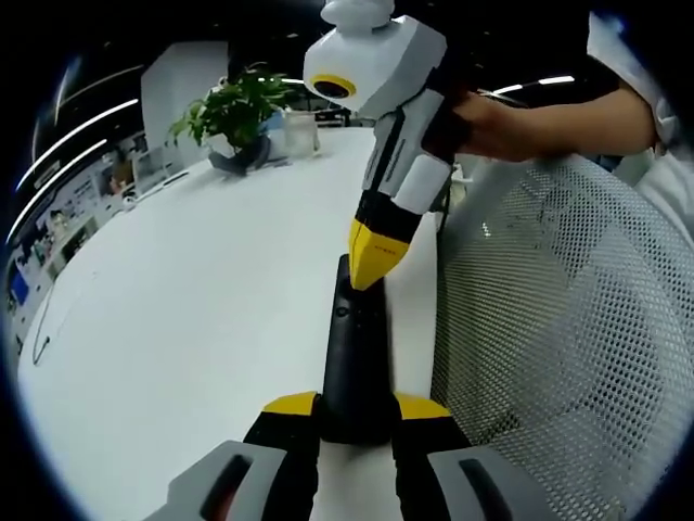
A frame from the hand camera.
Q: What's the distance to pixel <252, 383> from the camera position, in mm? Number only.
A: 132
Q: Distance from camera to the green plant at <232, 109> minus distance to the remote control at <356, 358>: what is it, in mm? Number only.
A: 283
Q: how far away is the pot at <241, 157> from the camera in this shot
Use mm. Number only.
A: 500
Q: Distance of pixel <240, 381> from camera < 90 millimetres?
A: Nope
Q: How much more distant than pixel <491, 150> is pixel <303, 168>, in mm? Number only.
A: 351
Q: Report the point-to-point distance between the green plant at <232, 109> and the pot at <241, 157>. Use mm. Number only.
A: 151
